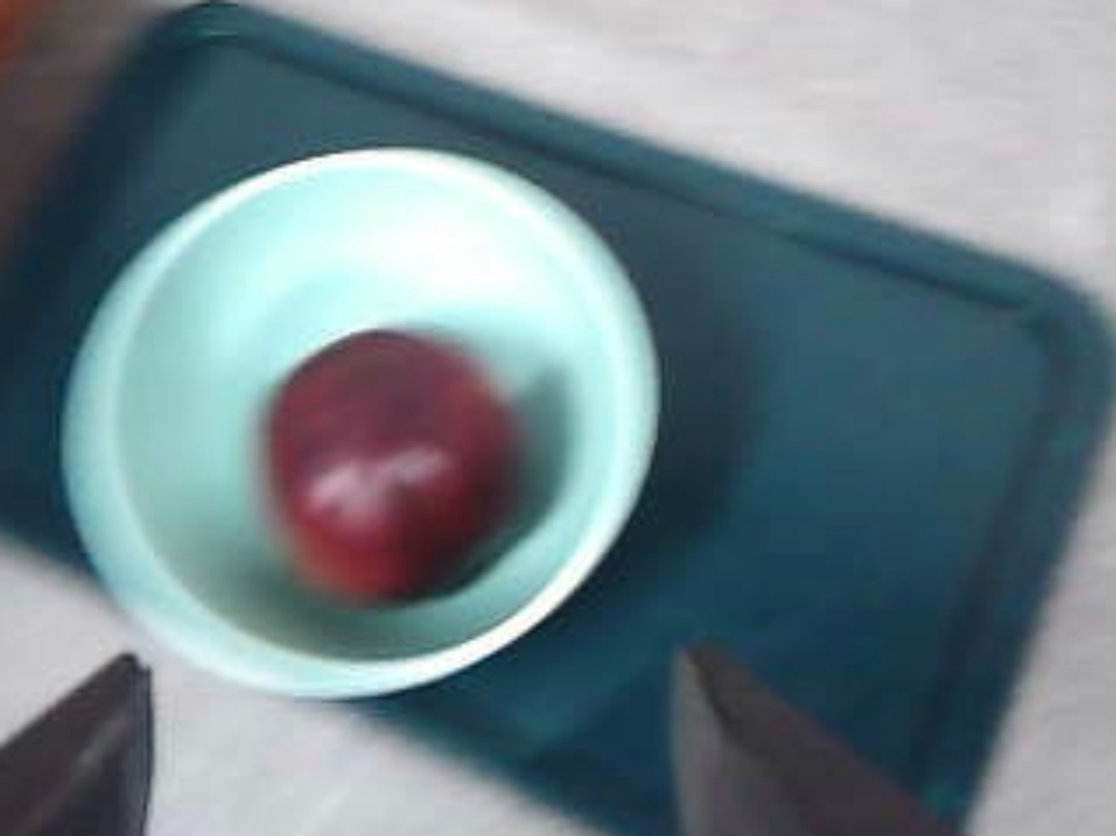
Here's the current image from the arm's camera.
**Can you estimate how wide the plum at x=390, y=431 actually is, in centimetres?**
about 5.3 centimetres

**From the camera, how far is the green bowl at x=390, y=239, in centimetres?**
about 37.5 centimetres

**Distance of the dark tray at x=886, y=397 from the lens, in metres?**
about 0.369 metres

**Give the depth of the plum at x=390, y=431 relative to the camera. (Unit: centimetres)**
about 32.7 centimetres

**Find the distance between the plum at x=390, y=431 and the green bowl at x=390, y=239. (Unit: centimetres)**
about 6.5 centimetres

